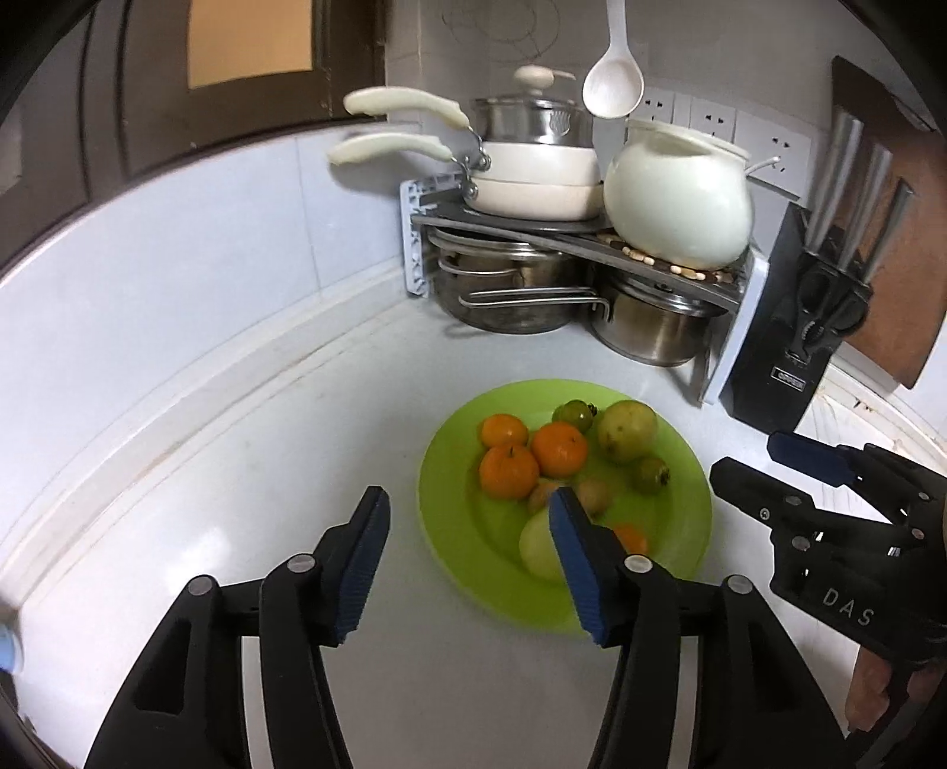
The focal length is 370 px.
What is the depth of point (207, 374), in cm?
30.0
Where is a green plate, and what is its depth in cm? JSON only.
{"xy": [472, 530], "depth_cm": 22.7}
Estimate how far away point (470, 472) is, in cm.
26.5
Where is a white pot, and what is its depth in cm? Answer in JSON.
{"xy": [675, 185], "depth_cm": 22.4}
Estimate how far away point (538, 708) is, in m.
0.148
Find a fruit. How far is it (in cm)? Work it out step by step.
Pixel: (508, 468)
Endpoints: (479, 471), (538, 471)
Size in pixels = 538 - 479 = 59 px
Physical size: about 4.0 cm
Distance = focal length * physical size / size in pixels = 370 * 4.0 / 59 = 25.1 cm
